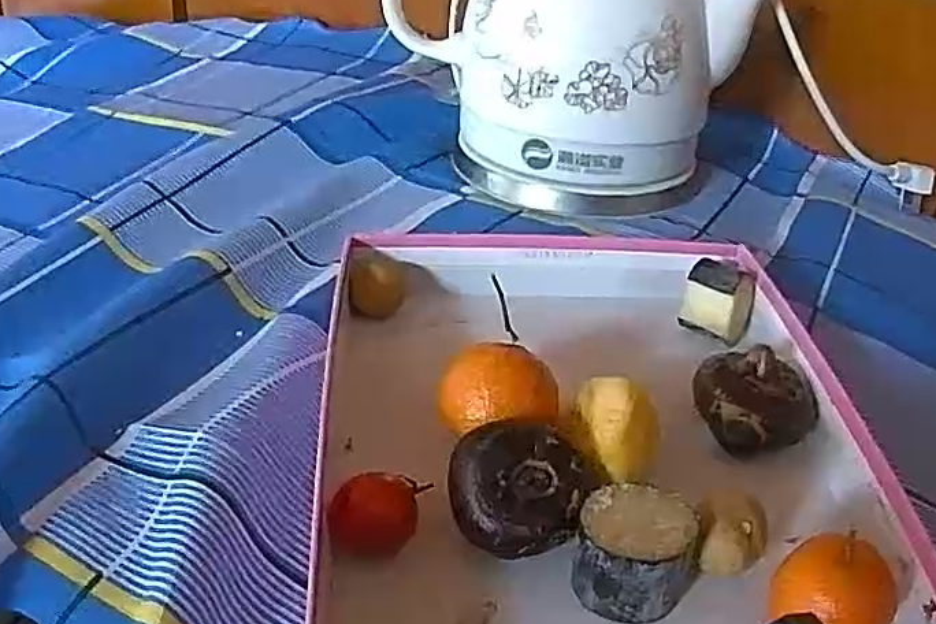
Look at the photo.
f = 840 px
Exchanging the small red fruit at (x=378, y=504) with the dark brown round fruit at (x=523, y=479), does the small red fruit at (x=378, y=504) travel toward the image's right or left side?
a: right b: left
a: right
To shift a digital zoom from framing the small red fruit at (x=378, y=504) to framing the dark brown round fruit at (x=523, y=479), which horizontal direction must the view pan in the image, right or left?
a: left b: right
b: right
